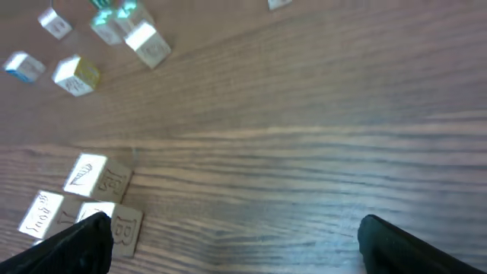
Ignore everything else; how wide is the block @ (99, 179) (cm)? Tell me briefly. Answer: The true width of the block @ (99, 179) is 4.2 cm.
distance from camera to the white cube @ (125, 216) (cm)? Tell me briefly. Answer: The white cube @ (125, 216) has a depth from the camera of 16.8 cm.
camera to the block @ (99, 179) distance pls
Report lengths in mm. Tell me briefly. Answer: Relative to the camera, the block @ (99, 179) sits at a depth of 181 mm.
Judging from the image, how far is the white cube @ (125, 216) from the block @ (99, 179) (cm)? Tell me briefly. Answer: The real-world distance between the white cube @ (125, 216) and the block @ (99, 179) is approximately 3.7 cm.
